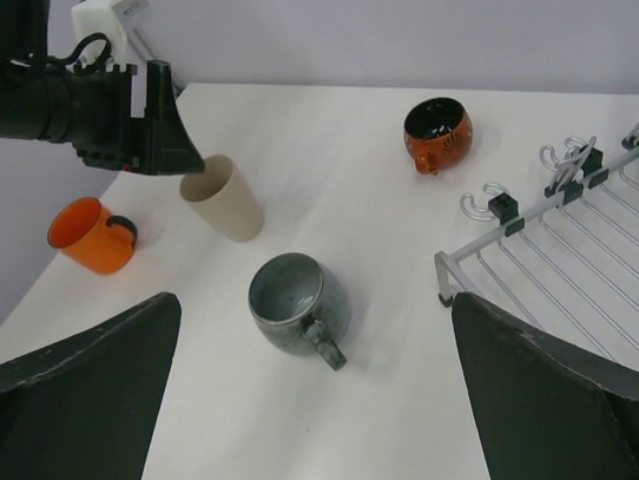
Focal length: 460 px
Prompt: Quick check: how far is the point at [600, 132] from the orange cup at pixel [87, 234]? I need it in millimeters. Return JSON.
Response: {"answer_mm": 655}

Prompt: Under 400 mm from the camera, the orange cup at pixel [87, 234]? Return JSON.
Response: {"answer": false}

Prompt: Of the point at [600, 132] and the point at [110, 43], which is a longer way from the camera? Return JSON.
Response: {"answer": "point at [600, 132]"}

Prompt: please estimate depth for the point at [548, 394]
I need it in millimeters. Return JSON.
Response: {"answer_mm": 87}

